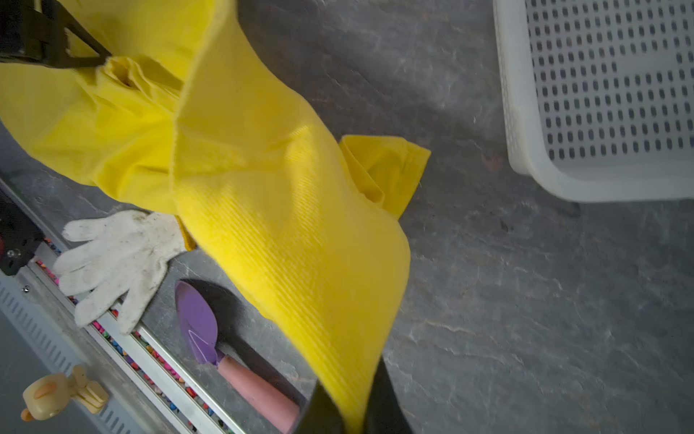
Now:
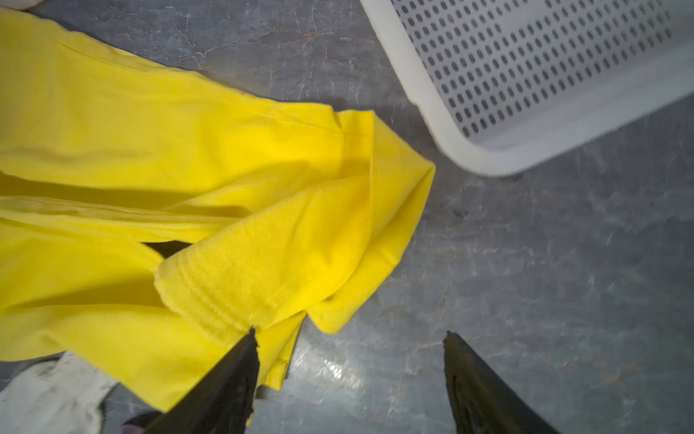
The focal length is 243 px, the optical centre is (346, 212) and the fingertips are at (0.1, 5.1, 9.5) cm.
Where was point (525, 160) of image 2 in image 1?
[594, 197]
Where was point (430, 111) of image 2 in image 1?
[526, 122]
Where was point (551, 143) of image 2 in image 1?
[626, 191]
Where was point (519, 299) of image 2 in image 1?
[531, 321]
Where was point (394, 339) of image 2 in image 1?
[408, 307]
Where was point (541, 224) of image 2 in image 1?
[580, 265]
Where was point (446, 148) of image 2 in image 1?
[529, 160]
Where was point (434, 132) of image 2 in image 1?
[522, 141]
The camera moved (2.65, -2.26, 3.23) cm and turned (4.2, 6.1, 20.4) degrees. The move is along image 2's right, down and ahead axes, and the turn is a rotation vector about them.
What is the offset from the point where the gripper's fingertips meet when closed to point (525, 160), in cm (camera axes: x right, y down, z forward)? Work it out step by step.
Match in image 1: (594, 197)
Lens distortion: small, but non-square pixels can throw off triangulation
Depth ≈ 14.3 cm
Right of the camera ≈ 10.5 cm
Down from the camera ≈ -2.9 cm
From the fingertips = (right, down, depth) - fingertips = (10.5, -2.9, 14.3) - (0.1, 5.1, 9.5) = (10.4, -8.0, 4.8) cm
Between the fingers? no
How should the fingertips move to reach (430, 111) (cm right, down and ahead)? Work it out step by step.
Match in image 1: (526, 122)
Lens distortion: small, but non-square pixels can throw off triangulation
Depth ≈ 15.1 cm
Right of the camera ≈ 5.2 cm
Down from the camera ≈ -5.9 cm
From the fingertips = (right, down, depth) - fingertips = (5.2, -5.9, 15.1) - (0.1, 5.1, 9.5) = (5.1, -11.0, 5.6) cm
Between the fingers? no
